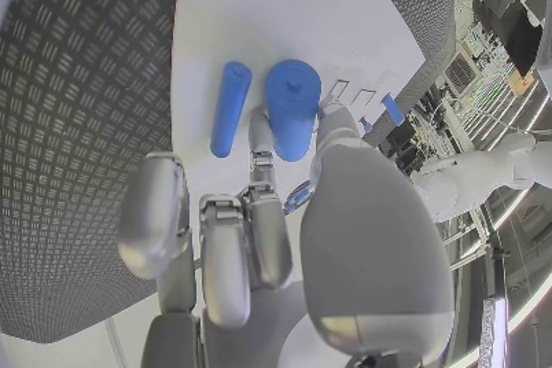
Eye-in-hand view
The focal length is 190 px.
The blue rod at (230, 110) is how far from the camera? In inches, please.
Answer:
I'd estimate 3.7 in.
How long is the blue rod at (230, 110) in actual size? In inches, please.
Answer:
Estimated 2.0 in.
